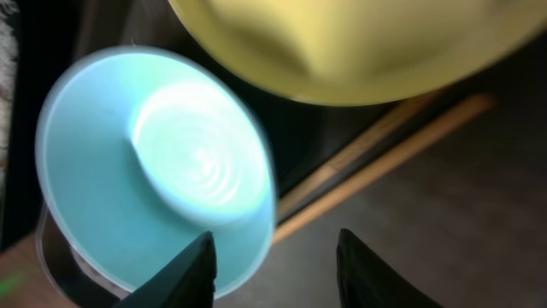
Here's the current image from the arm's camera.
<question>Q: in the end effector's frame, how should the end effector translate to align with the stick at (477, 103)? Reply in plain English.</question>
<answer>100mm right and 37mm up should do it.</answer>
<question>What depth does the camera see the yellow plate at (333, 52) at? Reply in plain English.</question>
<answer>141mm.</answer>
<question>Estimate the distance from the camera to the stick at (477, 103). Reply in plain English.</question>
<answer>Somewhere near 133mm.</answer>
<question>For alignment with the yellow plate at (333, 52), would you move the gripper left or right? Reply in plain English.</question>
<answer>Confirmed: right.</answer>
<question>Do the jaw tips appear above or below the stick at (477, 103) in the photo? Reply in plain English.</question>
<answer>In the photo, the jaw tips are below the stick at (477, 103).</answer>
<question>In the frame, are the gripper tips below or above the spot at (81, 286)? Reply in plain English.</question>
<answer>In the frame, the gripper tips are above the spot at (81, 286).</answer>
